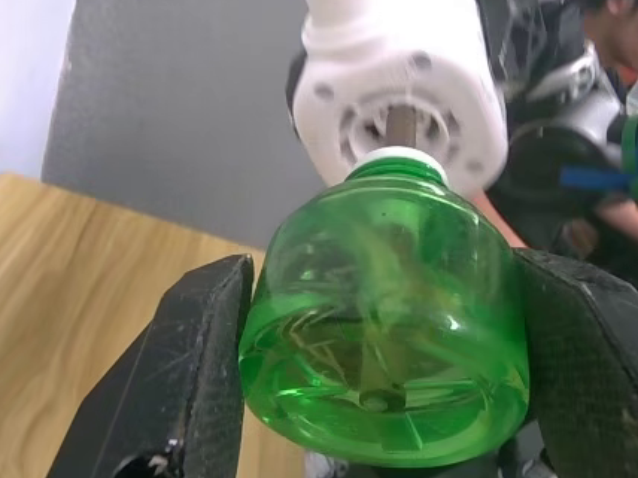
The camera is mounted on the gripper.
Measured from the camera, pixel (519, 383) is 83 millimeters away.
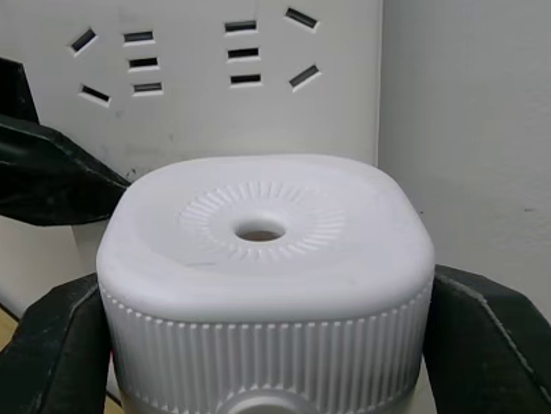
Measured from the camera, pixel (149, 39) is 117 millimeters away.
